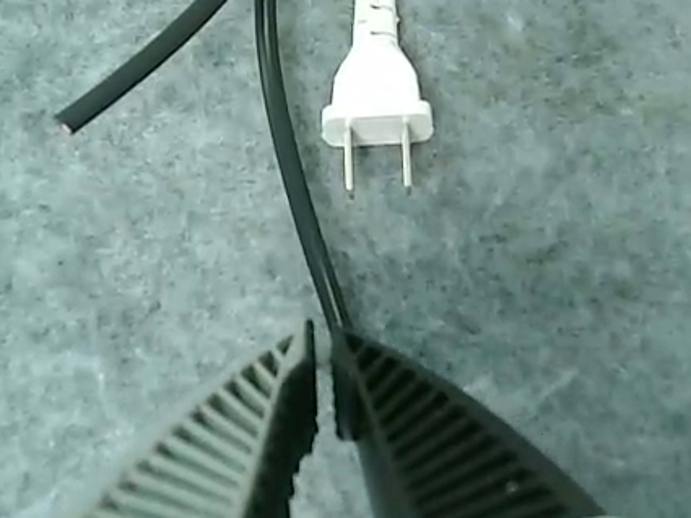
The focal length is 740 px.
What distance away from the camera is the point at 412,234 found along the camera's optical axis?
0.503 feet

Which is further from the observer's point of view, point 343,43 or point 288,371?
point 343,43

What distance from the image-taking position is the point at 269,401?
10.6 cm

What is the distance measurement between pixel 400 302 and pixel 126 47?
0.08m

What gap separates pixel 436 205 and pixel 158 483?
83mm

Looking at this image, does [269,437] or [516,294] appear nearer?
[269,437]

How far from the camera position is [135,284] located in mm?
158

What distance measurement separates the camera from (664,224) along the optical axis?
0.15 m

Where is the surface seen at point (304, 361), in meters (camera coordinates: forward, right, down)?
(0.118, -0.006, 0.016)

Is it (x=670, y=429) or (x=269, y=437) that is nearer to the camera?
(x=269, y=437)

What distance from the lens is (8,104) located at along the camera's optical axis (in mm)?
163

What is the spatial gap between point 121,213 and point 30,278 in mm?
23

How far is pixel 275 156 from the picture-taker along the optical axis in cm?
15.7

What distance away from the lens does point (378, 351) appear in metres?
0.12

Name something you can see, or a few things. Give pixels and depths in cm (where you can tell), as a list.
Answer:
- black cable [286, 150]
- cut stub [82, 114]: 14.9 cm

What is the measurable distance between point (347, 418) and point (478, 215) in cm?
5.5

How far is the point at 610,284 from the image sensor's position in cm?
15.1

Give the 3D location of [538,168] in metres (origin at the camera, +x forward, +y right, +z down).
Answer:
(0.152, 0.041, -0.019)
